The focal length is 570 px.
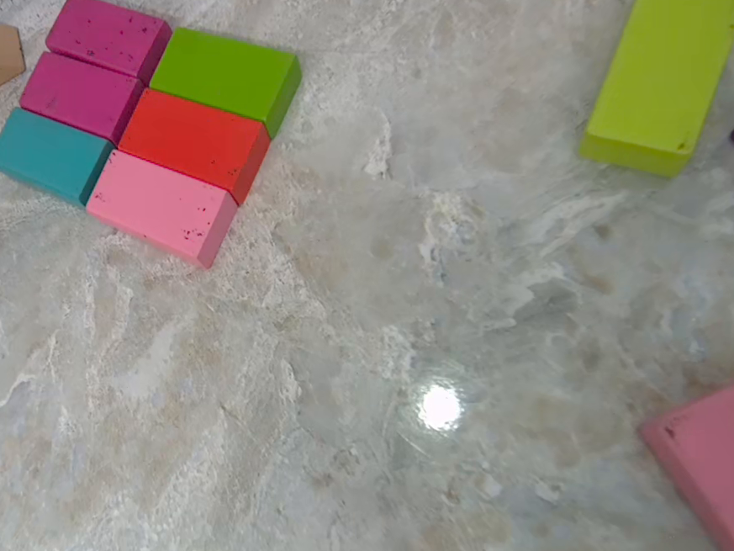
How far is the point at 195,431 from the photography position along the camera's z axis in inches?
8.28

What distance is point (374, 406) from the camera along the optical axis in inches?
8.26

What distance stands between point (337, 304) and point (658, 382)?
0.103 meters

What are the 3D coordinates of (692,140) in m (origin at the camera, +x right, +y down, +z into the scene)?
(0.095, -0.038, 0.213)

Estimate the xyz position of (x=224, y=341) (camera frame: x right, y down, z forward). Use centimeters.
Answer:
(-5.8, 2.5, 22.0)

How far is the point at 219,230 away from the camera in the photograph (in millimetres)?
224

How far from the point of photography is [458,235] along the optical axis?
226 millimetres

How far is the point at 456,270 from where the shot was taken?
0.222m

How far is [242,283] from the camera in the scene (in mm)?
226

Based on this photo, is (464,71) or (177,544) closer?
(177,544)

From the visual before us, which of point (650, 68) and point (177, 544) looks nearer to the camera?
point (177, 544)

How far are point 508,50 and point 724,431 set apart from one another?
141 millimetres

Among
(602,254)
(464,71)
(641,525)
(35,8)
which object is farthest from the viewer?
(35,8)

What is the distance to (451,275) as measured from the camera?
0.222 meters

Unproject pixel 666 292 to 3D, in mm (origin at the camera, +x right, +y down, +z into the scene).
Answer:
(91, 6, 215)

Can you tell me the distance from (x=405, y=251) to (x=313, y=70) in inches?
3.40

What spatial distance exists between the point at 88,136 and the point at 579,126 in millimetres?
196

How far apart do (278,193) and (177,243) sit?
0.047 meters

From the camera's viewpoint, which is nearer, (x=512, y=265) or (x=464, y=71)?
(x=512, y=265)

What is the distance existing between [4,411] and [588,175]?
0.815 ft

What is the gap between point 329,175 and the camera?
23.7cm

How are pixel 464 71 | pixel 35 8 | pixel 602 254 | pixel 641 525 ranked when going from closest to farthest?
pixel 641 525 < pixel 602 254 < pixel 464 71 < pixel 35 8

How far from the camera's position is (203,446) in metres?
0.209
